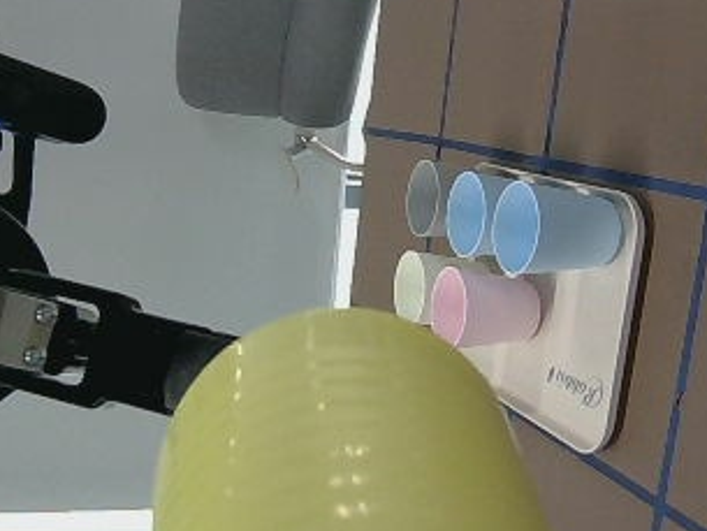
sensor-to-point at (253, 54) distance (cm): 234
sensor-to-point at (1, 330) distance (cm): 29
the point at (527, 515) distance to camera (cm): 14
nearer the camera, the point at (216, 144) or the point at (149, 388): point at (149, 388)
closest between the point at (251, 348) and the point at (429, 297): point at (251, 348)
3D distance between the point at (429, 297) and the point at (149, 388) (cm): 75
